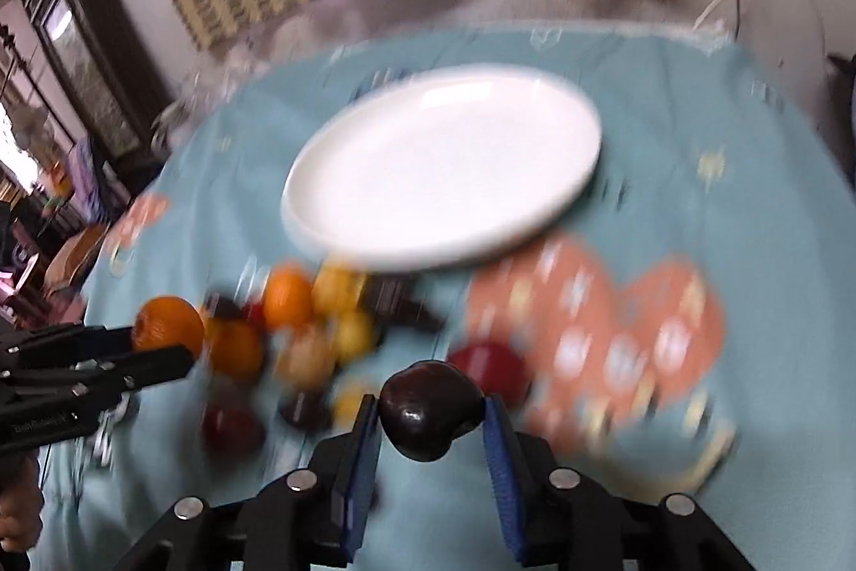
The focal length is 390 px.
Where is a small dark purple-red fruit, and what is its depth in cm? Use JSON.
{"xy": [431, 407], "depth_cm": 11.9}
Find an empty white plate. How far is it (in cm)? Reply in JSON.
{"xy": [440, 166], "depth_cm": 30.9}
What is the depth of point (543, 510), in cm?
7.0
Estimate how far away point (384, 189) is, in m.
0.311
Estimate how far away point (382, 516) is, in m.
0.177
